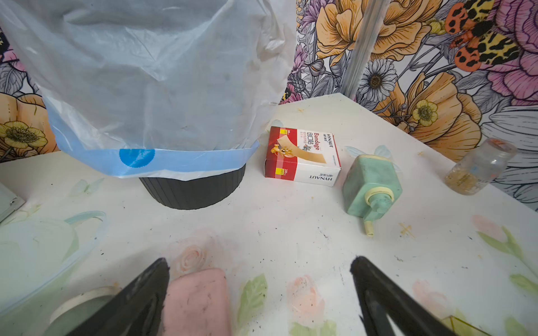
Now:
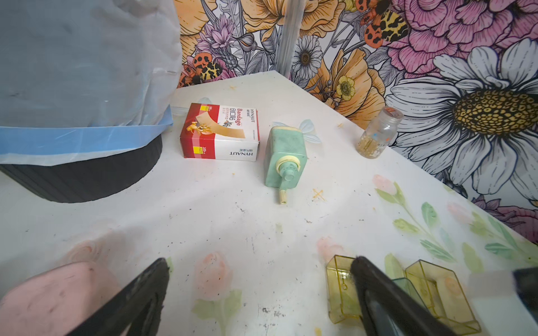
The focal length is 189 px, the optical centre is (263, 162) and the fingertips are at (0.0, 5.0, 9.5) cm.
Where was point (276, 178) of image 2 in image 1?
[362, 207]
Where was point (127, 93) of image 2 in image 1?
[243, 123]
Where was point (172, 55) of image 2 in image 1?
[277, 89]
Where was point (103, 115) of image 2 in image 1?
[225, 141]
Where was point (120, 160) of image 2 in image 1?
[223, 177]
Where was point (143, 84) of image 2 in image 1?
[253, 114]
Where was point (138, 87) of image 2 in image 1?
[249, 117]
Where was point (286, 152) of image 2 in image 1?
[378, 183]
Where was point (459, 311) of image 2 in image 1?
out of view
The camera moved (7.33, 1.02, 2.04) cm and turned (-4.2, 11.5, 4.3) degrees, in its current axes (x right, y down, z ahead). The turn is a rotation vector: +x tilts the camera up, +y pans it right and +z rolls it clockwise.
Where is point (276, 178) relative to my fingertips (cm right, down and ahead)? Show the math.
Match in image 1: (362, 207)
Lens distortion: small
With the camera's turn undone = (362, 207) rotated by (4.2, -11.5, -4.3) degrees = (319, 184)
Shift in x = 319 - 276 = 43 px
Pixels from centre = 319 - 263 = 56 px
Depth = (focal length · move right - pixels from centre · move ahead) / shift = (189 · 7.33 - 56 · 2.04) / 43 = (1385.37 - 114.24) / 43 = 1271.13 / 43 = 29.6 cm
Right of the camera ≈ 2.1 cm
Down from the camera ≈ 2.3 cm
From the fingertips = (right, down, depth) - fingertips = (2.1, 2.3, 29.6) - (0.0, 5.0, 9.5) = (2.1, -2.7, 20.1) cm
Would the fingertips close on that exact spot? no
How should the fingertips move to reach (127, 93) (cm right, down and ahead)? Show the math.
Match in image 1: (243, 123)
Lens distortion: small
With the camera's turn undone = (243, 123) rotated by (4.2, -11.5, -4.3) degrees = (199, 109)
Shift in x = 199 - 127 = 72 px
Pixels from centre = 199 - 263 = -64 px
Depth = (focal length · move right - pixels from centre · move ahead) / shift = (189 · 7.33 - (-64) · 2.04) / 72 = (1385.37 - (-130.56)) / 72 = 1515.93 / 72 = 21.1 cm
Right of the camera ≈ -15.2 cm
Down from the camera ≈ -7.2 cm
From the fingertips = (right, down, depth) - fingertips = (-15.2, -7.2, 21.1) - (0.0, 5.0, 9.5) = (-15.2, -12.2, 11.6) cm
Would the fingertips close on that exact spot? no
